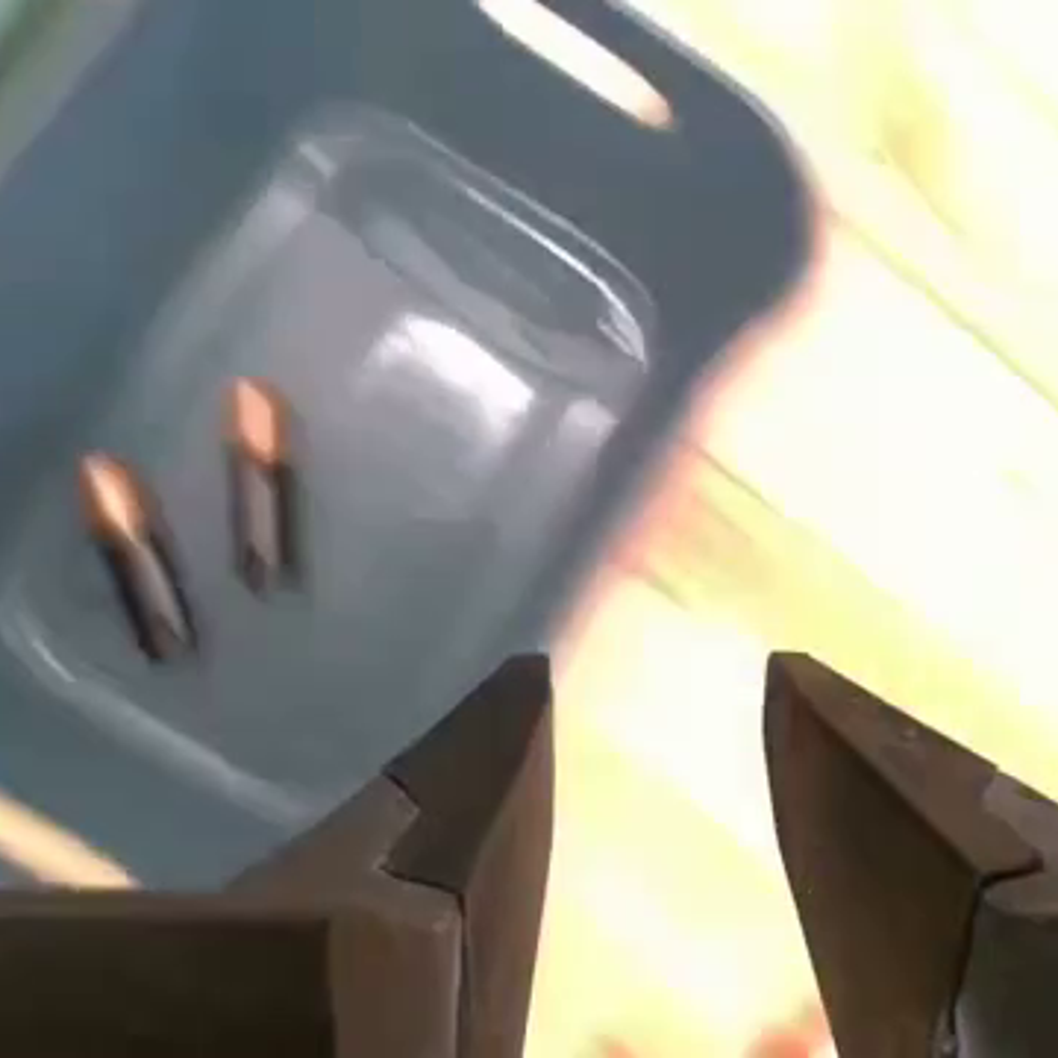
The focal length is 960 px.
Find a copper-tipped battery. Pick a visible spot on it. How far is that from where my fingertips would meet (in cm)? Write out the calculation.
Where the fingertips would meet: pixel (654, 704), depth ≈ 10.9 cm
Copper-tipped battery: pixel (133, 553), depth ≈ 23.9 cm
Forward = object depth − fingertip depth = 23.9 − 10.9 = 13.0 cm
Right of the fingertips ≈ -11.8 cm
Down from the fingertips ≈ -1.5 cm
Total distance = √(forward² + right² + down²) = √(13.0² + (-11.8)² + (-1.5)²) = 17.6 cm
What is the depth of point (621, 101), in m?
0.21
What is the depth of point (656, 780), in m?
0.27
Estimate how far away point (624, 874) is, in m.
0.26
